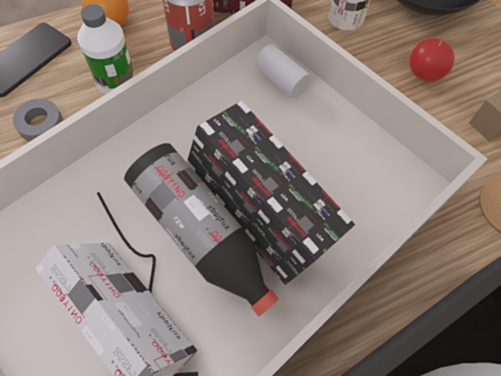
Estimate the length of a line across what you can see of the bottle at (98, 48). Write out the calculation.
Physical size ≈ 5.9 cm
Edges: (84, 54), (124, 38)
Size in the image = sqrt((124 - 84)^2 + (54 - 38)^2) = 43 px
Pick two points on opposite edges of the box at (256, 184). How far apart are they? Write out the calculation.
Physical size ≈ 18.8 cm
Edges: (201, 123), (321, 255)
Size in the image = sqrt((321 - 201)^2 + (255 - 123)^2) = 178 px
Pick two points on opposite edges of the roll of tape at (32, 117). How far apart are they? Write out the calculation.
Physical size ≈ 6.2 cm
Edges: (16, 128), (55, 104)
Size in the image = sqrt((55 - 16)^2 + (128 - 104)^2) = 46 px
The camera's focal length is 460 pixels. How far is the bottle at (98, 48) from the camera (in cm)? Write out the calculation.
Distance from the camera = focal length * physical size / size in the image = 460 * 5.9 / 43 = 63.1 cm
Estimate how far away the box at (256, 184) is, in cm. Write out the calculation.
Distance from the camera = focal length * physical size / size in the image = 460 * 18.8 / 178 = 48.6 cm
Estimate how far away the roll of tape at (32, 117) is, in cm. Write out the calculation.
Distance from the camera = focal length * physical size / size in the image = 460 * 6.2 / 46 = 62.0 cm
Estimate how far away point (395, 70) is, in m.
0.75
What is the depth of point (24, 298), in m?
0.56
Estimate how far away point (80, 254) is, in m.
0.51
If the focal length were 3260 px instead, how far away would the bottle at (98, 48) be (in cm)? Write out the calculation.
Distance from the camera = focal length * physical size / size in the image = 3260 * 5.9 / 43 = 447.3 cm
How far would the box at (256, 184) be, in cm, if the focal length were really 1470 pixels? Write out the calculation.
Distance from the camera = focal length * physical size / size in the image = 1470 * 18.8 / 178 = 155.3 cm
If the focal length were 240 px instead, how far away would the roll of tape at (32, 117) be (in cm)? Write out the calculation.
Distance from the camera = focal length * physical size / size in the image = 240 * 6.2 / 46 = 32.3 cm
